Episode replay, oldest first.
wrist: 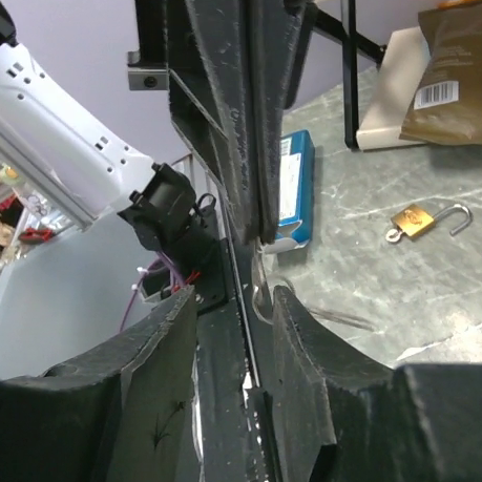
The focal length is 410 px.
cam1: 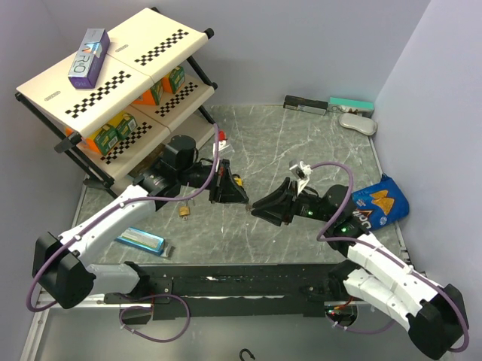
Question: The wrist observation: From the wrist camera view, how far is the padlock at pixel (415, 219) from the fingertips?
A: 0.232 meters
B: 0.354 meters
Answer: B

